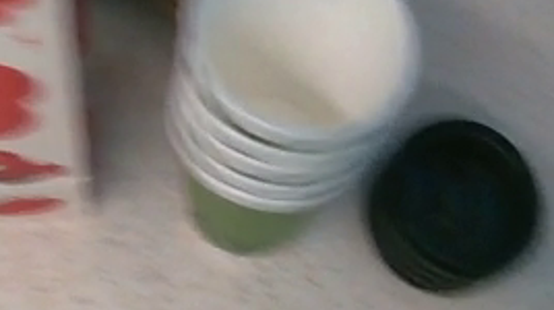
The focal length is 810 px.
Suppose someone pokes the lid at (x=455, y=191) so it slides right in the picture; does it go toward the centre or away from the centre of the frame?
away from the centre
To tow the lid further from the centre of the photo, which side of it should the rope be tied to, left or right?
right
